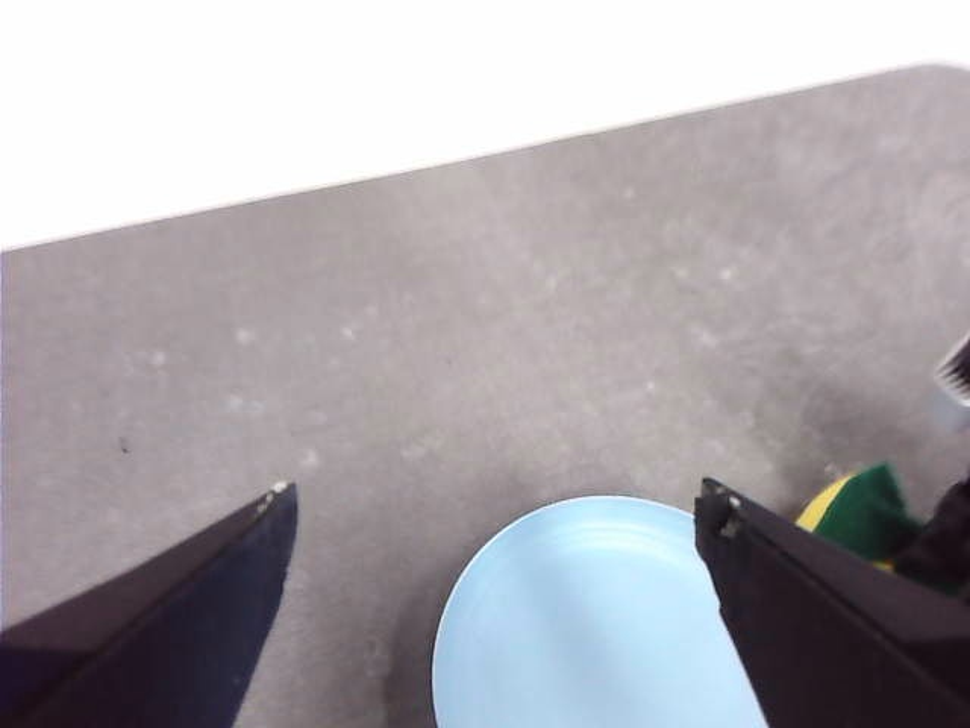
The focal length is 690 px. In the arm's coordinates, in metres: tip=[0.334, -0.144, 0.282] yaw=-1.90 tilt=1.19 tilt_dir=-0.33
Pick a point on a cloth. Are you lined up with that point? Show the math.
Cloth: at (861, 513)
Where the gripper would land if lowered straight down: below the picture
Gap right in the picture ≈ 0.198 m
Gap up in the picture ≈ 0.143 m
Picture right, in the arm's axes = (cos(yaw), sin(yaw)) = (cos(-1.90), sin(-1.90)) = (-0.323, -0.946)
Picture up, in the arm's axes = (-sin(yaw), cos(yaw)) = (0.946, -0.323)
Move = gap right · picture right + gap up · picture up = 0.198 · (-0.323, -0.946) + 0.143 · (0.946, -0.323) = (0.071, -0.233) m
New position = tip + move = (0.334, -0.144) + (0.071, -0.233) = (0.405, -0.377) m
Length of the move = √(0.071² + (-0.233)²) = 0.244 m
Lined up (within 0.02 m)? 0.244 ≥ 0.02, so no
